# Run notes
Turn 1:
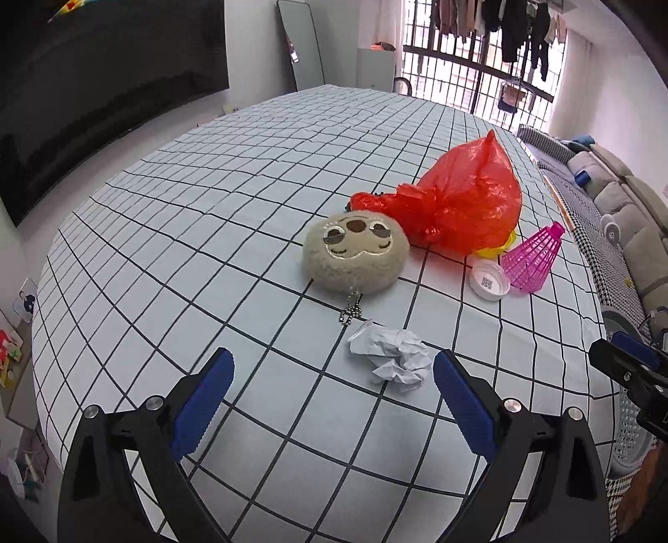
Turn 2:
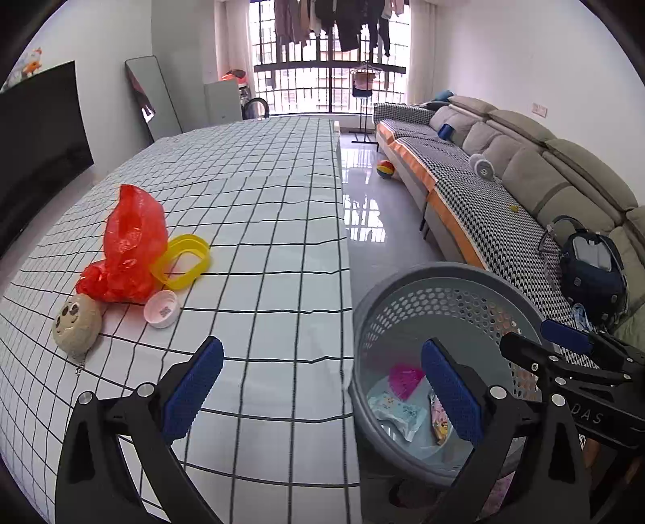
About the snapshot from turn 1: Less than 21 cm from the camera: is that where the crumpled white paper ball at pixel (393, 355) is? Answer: yes
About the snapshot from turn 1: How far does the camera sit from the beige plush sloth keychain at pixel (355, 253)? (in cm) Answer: It's 16.6 cm away.
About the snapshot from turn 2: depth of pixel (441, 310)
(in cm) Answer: 33.1 cm from the camera.
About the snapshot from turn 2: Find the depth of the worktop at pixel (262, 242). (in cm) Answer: Around 28.0 cm.
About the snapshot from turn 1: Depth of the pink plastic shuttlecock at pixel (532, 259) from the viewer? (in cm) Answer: It's 17.5 cm away.
